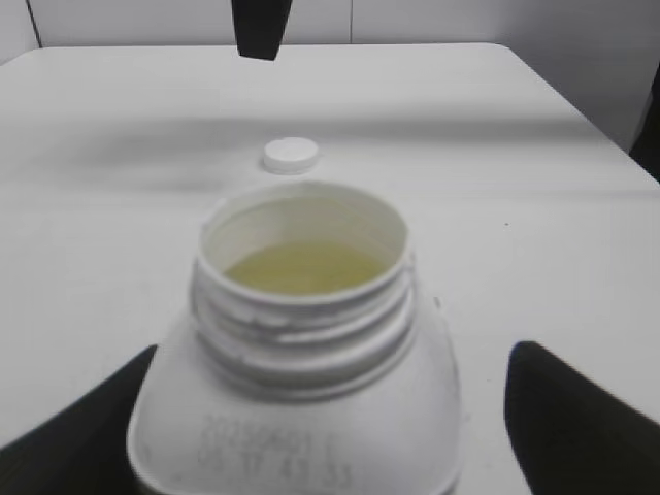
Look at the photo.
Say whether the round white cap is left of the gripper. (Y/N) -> Y
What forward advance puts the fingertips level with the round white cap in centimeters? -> 26
